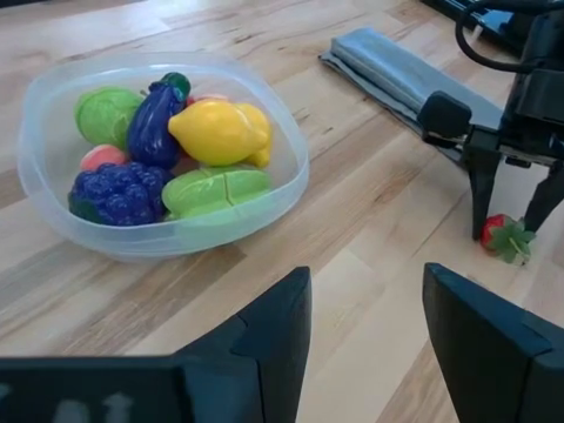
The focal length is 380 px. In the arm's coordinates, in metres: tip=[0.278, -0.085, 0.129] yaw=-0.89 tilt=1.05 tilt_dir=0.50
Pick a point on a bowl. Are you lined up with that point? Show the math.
Bowl: pixel (121, 66)
Going straight down, the gripper lands at: (274, 398)
Offset right in the image ~ -0.147 m
Offset up in the image ~ 0.219 m
Image right, in the arm's axes = (cos(yaw), sin(yaw)) = (cos(-0.89), sin(-0.89)) = (0.629, -0.777)
Image up, in the arm's axes = (-sin(yaw), cos(yaw)) = (0.777, 0.629)
Move = offset right * image right + offset up * image up = -0.147 * (0.629, -0.777) + 0.219 * (0.777, 0.629) = (0.078, 0.252) m
New position = tip + move = (0.278, -0.085) + (0.078, 0.252) = (0.356, 0.167) m
Distance to move = sqrt(0.078**2 + 0.252**2) = 0.264 m
Lined up (within 0.02 m)? 0.264 >= 0.02, so no
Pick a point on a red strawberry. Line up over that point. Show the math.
Red strawberry: pixel (505, 236)
Going straight down, the gripper lands at: (274, 398)
Offset right in the image ~ 0.177 m
Offset up in the image ~ 0.129 m
Image right, in the arm's axes = (cos(yaw), sin(yaw)) = (cos(-0.89), sin(-0.89)) = (0.629, -0.777)
Image up, in the arm's axes = (-sin(yaw), cos(yaw)) = (0.777, 0.629)
Move = offset right * image right + offset up * image up = 0.177 * (0.629, -0.777) + 0.129 * (0.777, 0.629) = (0.212, -0.056) m
New position = tip + move = (0.278, -0.085) + (0.212, -0.056) = (0.490, -0.141) m
Distance to move = sqrt(0.212**2 + (-0.056)**2) = 0.219 m
Lined up before the move (within 0.02 m)? 0.219 >= 0.02, so no
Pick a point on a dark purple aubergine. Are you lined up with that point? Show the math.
Dark purple aubergine: pixel (153, 145)
Going straight down, the gripper lands at: (274, 398)
Offset right in the image ~ -0.099 m
Offset up in the image ~ 0.135 m
Image right, in the arm's axes = (cos(yaw), sin(yaw)) = (cos(-0.89), sin(-0.89)) = (0.629, -0.777)
Image up, in the arm's axes = (-sin(yaw), cos(yaw)) = (0.777, 0.629)
Move = offset right * image right + offset up * image up = -0.099 * (0.629, -0.777) + 0.135 * (0.777, 0.629) = (0.043, 0.162) m
New position = tip + move = (0.278, -0.085) + (0.043, 0.162) = (0.321, 0.077) m
Distance to move = sqrt(0.043**2 + 0.162**2) = 0.168 m
Lined up (within 0.02 m)? 0.168 >= 0.02, so no
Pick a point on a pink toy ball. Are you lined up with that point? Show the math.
Pink toy ball: pixel (106, 153)
Going straight down, the gripper lands at: (274, 398)
Offset right in the image ~ -0.127 m
Offset up in the image ~ 0.129 m
Image right, in the arm's axes = (cos(yaw), sin(yaw)) = (cos(-0.89), sin(-0.89)) = (0.629, -0.777)
Image up, in the arm's axes = (-sin(yaw), cos(yaw)) = (0.777, 0.629)
Move = offset right * image right + offset up * image up = -0.127 * (0.629, -0.777) + 0.129 * (0.777, 0.629) = (0.020, 0.180) m
New position = tip + move = (0.278, -0.085) + (0.020, 0.180) = (0.298, 0.095) m
Distance to move = sqrt(0.020**2 + 0.180**2) = 0.181 m
Lined up (within 0.02 m)? 0.181 >= 0.02, so no
